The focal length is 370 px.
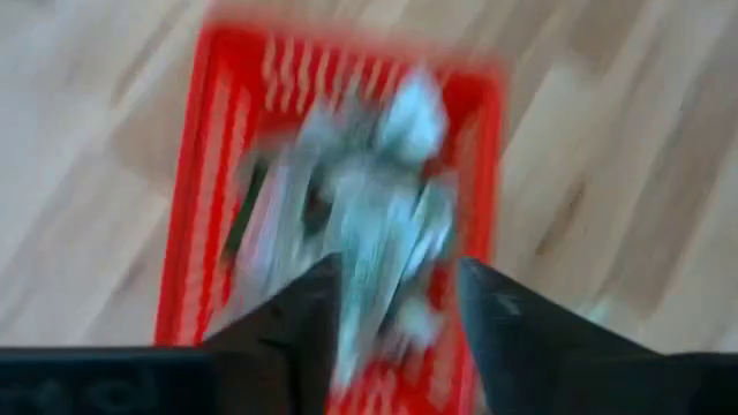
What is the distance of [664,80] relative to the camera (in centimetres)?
21.7

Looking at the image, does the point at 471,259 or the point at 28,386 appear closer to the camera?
the point at 28,386

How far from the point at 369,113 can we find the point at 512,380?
0.350 feet

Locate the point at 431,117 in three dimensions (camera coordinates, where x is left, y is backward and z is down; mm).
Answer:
(-23, -142, -36)

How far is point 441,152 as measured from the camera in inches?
5.96

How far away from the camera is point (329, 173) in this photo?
145 millimetres

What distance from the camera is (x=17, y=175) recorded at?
158 mm

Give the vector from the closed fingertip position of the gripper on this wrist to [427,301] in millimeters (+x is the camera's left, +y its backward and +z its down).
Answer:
(-11, -34, 16)

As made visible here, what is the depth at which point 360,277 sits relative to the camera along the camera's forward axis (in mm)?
132

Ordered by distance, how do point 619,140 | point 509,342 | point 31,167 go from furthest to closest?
1. point 619,140
2. point 31,167
3. point 509,342

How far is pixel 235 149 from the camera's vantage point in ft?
0.48

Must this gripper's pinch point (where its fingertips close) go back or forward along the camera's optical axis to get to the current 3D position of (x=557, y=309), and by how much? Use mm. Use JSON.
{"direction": "back", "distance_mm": 36}

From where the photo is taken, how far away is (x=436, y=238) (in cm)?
13.6

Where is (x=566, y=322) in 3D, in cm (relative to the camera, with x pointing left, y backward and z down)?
(-3.6, -6.7, 2.0)

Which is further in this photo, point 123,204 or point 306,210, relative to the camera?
point 123,204

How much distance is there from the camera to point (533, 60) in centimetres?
20.1

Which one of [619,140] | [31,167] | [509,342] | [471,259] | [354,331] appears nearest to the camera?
[509,342]

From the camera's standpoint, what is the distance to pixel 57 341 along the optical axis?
16.0 centimetres

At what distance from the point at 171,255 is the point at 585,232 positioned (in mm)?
201

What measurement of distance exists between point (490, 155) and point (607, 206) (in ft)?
0.37

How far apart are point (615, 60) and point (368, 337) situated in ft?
0.68

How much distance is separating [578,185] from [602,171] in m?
0.02

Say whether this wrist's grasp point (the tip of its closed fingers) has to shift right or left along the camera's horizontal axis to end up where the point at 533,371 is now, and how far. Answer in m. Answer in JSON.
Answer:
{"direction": "right", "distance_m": 0.020}

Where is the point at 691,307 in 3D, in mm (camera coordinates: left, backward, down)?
(-189, -218, 57)

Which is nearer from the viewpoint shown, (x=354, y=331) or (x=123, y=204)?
(x=354, y=331)

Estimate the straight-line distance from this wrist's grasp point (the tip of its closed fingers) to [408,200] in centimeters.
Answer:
3.7
